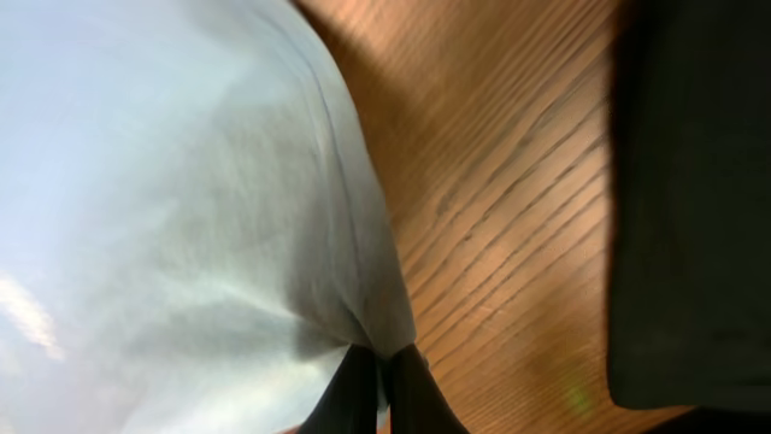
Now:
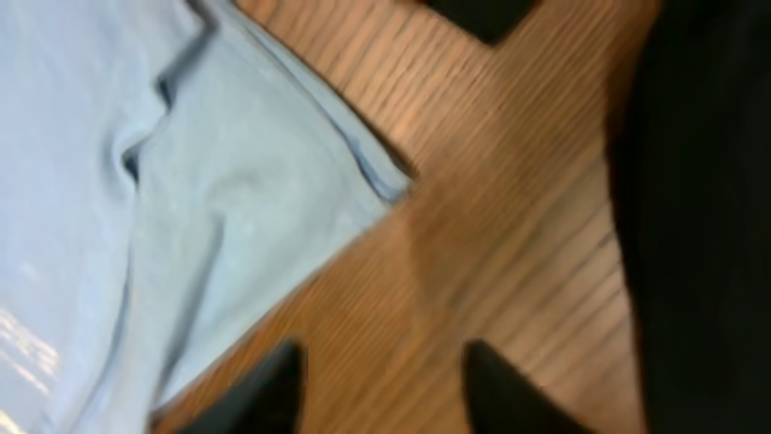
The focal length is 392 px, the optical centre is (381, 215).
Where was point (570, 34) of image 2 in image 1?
out of view
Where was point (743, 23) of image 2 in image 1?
out of view
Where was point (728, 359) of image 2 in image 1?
[693, 254]
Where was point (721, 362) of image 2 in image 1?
[686, 257]
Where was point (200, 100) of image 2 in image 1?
out of view
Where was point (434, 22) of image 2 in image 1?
out of view
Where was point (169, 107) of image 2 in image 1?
out of view
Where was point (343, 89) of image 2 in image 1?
out of view
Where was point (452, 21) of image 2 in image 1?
out of view
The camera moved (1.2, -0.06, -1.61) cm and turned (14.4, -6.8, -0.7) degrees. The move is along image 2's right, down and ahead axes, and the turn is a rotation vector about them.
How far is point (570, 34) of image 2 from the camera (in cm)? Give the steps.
Same point in image 1: out of view, so can't triangulate
Estimated depth ≈ 13.5 cm
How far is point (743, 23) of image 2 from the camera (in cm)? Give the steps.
Same point in image 1: out of view, so can't triangulate
Estimated depth ≈ 11.7 cm
